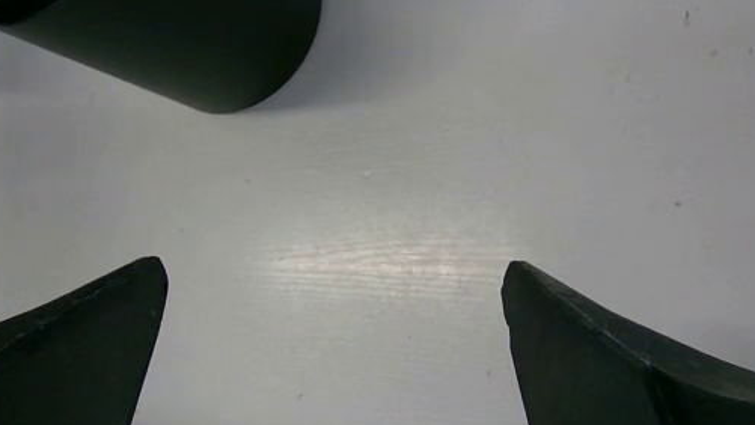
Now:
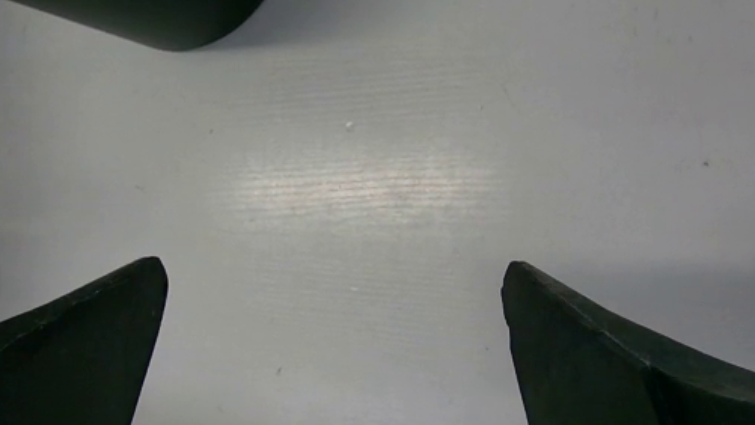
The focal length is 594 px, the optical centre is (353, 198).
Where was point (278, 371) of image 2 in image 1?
[298, 397]
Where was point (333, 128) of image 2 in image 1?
[353, 178]
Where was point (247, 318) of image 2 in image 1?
[273, 348]
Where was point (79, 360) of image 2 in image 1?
on the gripper
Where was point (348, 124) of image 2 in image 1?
[366, 173]
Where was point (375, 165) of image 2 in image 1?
[390, 208]
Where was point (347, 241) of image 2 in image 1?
[363, 277]
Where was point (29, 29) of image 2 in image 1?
[95, 96]
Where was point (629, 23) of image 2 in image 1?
[606, 85]
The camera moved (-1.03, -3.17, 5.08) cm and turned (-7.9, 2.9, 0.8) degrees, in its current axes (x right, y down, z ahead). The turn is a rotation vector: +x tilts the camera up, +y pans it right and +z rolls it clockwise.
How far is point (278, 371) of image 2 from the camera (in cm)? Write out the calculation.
In image 1: (298, 397)
Lens distortion: small
With the camera's turn undone = (298, 397) rotated by (7.9, -2.9, -0.8) degrees = (272, 311)
Disparity in y = 311 - 371 = -60 px
Pixels from centre = 311 - 198 = 113 px
Depth = (focal length * move down - pixels from centre * move ahead) / disparity = (594 * (-3.17) - 113 * 5.08) / (-60) = (-1882.98 - 574.04) / (-60) = -2457.02 / (-60) = 41.0 cm
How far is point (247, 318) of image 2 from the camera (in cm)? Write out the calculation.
In image 1: (273, 348)
Lens distortion: small
With the camera's turn undone = (273, 348) rotated by (7.9, -2.9, -0.8) degrees = (246, 265)
Disparity in y = 265 - 318 = -53 px
Pixels from centre = 265 - 198 = 67 px
Depth = (focal length * move down - pixels from centre * move ahead) / disparity = (594 * (-3.17) - 67 * 5.08) / (-53) = (-1882.98 - 340.36) / (-53) = -2223.34 / (-53) = 41.9 cm
